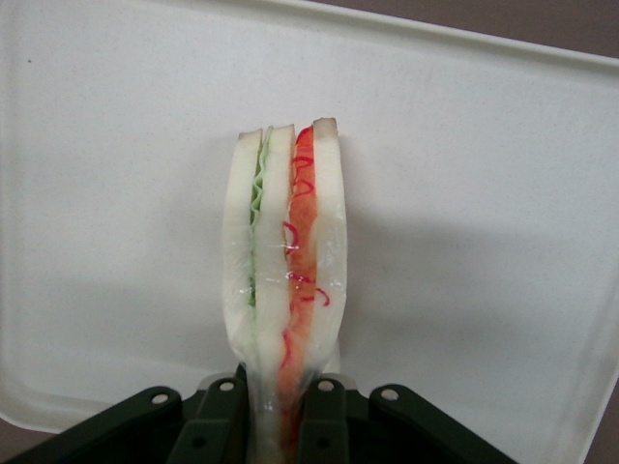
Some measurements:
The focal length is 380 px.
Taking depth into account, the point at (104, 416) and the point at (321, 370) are 63 mm apart.
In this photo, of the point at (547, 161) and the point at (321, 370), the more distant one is the point at (547, 161).
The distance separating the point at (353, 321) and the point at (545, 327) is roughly 114 mm.
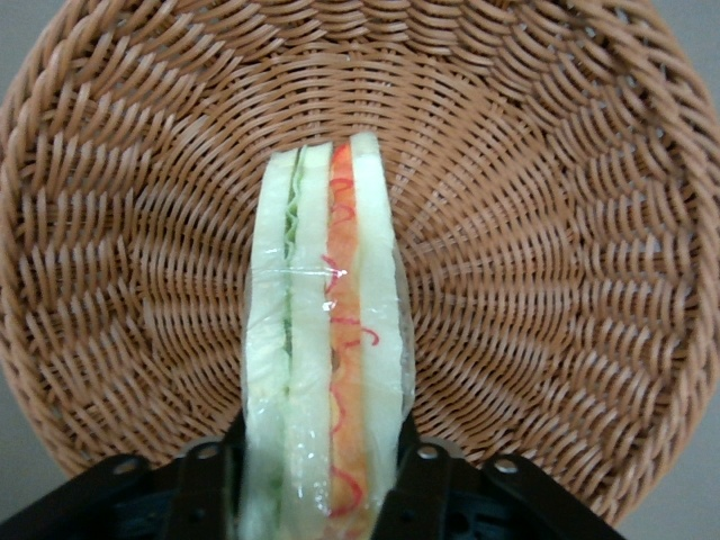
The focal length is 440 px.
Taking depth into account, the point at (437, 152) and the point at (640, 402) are 136 mm apart.
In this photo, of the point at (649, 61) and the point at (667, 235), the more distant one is the point at (667, 235).
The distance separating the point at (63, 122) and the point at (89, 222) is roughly 43 mm.
